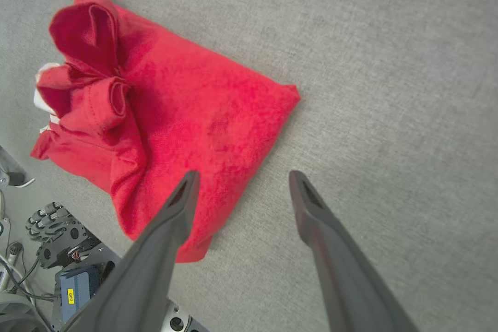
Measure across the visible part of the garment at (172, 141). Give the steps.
Actual size ≈ 15.7 cm
Endpoints: (41, 74), (248, 180)
Apparent size = √((248 - 41)² + (180 - 74)²) = 233 px
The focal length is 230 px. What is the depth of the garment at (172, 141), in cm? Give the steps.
Depth = focal length × actual size / apparent size = 230 × 15.7 / 233 = 15.5 cm
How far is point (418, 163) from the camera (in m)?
0.134
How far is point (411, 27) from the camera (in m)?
0.137
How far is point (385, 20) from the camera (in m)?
0.142
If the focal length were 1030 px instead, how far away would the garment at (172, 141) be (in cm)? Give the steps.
Depth = focal length × actual size / apparent size = 1030 × 15.7 / 233 = 69.4 cm
